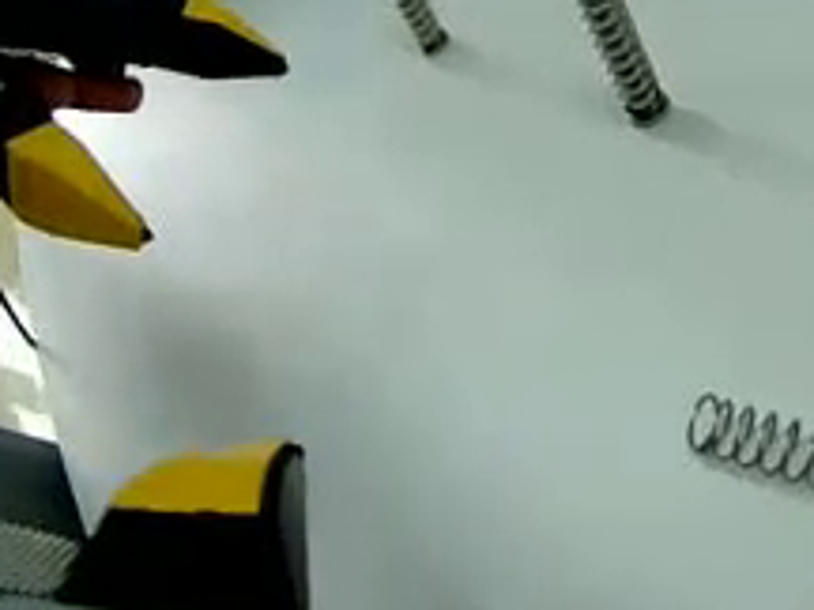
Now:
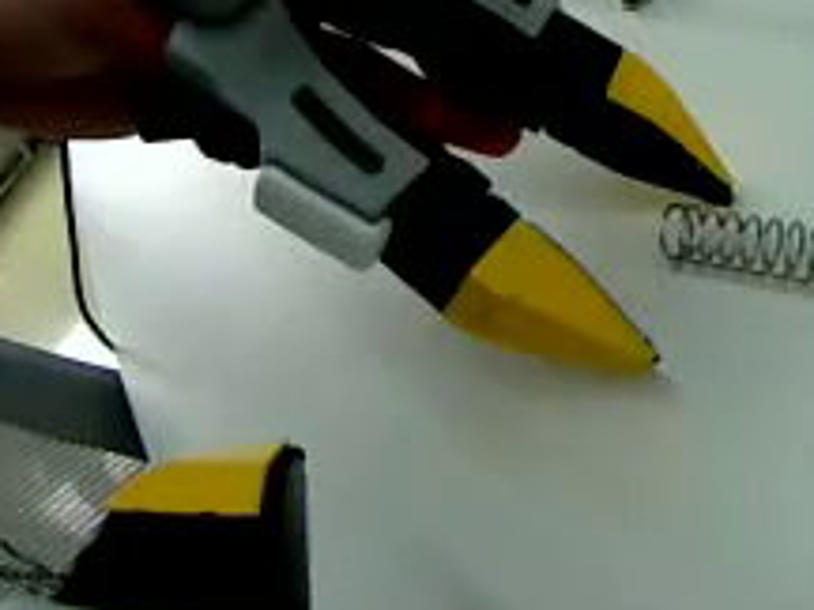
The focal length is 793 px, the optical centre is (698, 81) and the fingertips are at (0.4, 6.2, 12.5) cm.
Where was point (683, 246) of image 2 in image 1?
[714, 439]
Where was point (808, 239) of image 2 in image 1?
out of view
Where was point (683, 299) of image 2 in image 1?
[711, 494]
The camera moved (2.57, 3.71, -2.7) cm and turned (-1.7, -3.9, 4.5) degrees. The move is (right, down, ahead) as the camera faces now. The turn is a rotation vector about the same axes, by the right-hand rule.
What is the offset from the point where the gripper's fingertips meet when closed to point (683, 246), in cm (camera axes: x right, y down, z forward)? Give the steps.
Match in image 1: (714, 439)
Lens distortion: too large to triangulate
Estimated depth ~ 20.7 cm
Right of the camera = (x - centre x) * depth / focal length = (683 - 698) * 20.7 / 793 = -0.4 cm
Down from the camera = (y - centre y) * depth / focal length = (246 - 81) * 20.7 / 793 = 4.3 cm
From the fingertips = (right, down, depth) - fingertips = (-0.4, 4.3, 20.7) - (0.4, 6.2, 12.5) = (-0.8, -1.9, 8.2) cm
Would the fingertips close on that exact spot? no
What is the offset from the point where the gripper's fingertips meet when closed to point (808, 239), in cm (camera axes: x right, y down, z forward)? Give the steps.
Match in image 1: out of view, so can't triangulate
Estimated depth ~ 19.2 cm
Right of the camera = (x - centre x) * depth / focal length = (808 - 698) * 19.2 / 793 = 2.7 cm
Down from the camera = (y - centre y) * depth / focal length = (239 - 81) * 19.2 / 793 = 3.8 cm
From the fingertips = (right, down, depth) - fingertips = (2.7, 3.8, 19.2) - (0.4, 6.2, 12.5) = (2.3, -2.4, 6.7) cm
Would the fingertips close on that exact spot? no
